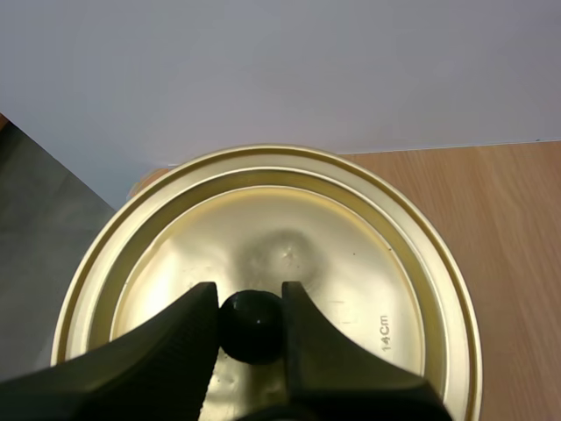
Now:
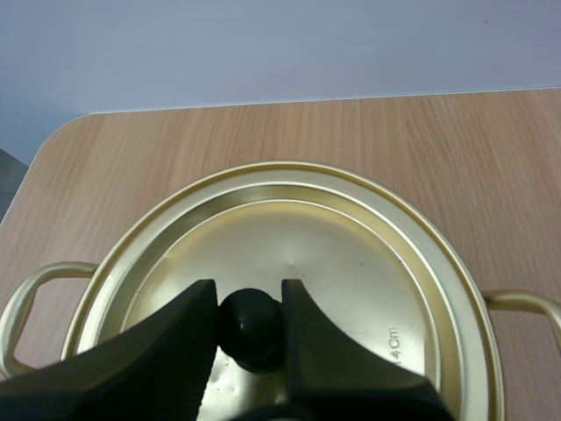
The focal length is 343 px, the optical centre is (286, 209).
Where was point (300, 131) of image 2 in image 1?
hidden
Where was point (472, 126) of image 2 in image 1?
[436, 173]
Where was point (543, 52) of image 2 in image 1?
[483, 122]
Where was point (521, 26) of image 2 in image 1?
[464, 108]
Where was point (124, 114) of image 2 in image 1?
hidden
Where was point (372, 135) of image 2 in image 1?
hidden
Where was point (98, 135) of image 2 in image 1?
hidden
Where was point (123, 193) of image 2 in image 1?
hidden
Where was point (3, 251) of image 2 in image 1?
hidden
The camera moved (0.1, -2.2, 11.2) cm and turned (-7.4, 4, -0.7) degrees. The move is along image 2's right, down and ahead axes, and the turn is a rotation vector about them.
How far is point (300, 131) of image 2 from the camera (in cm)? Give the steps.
Same point in image 1: hidden, so can't triangulate
Depth ≈ 24.9 cm
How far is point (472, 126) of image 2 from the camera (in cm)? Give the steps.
Same point in image 1: (436, 173)
Lens distortion: small
With the camera's turn undone = (436, 173) rotated by (7.4, -4, 0.7) degrees = (412, 131)
Parallax in x = 412 - 472 = -60 px
Pixels from centre = 412 - 286 = 126 px
Depth = (focal length * move right - pixels from centre * move ahead) / parallax = (343 * 0.1 - 126 * 11.2) / (-60) = (34.3 - 1411.2) / (-60) = -1376.9 / (-60) = 22.9 cm
